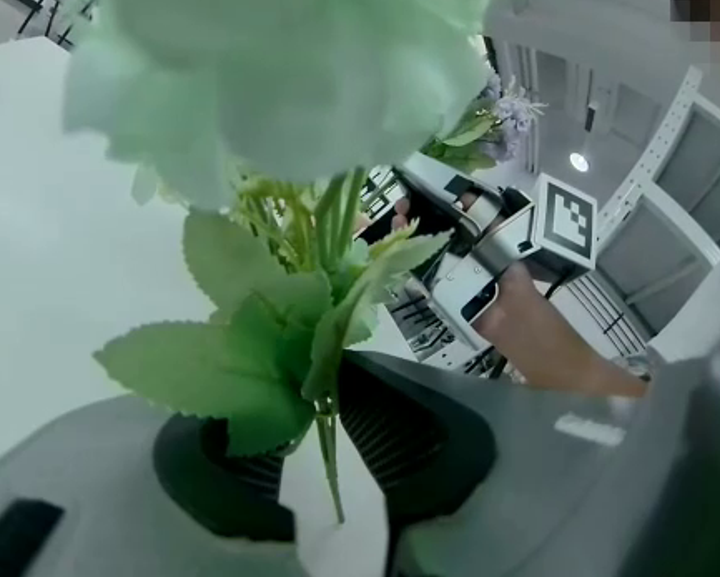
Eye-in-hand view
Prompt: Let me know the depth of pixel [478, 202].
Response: 19.7 cm

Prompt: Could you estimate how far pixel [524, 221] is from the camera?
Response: 17.8 cm

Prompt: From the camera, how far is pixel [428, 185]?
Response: 20.1 cm

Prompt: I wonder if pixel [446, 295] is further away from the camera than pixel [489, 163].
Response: no

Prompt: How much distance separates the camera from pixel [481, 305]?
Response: 20.2 cm

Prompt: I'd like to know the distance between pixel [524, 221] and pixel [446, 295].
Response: 8.3 cm

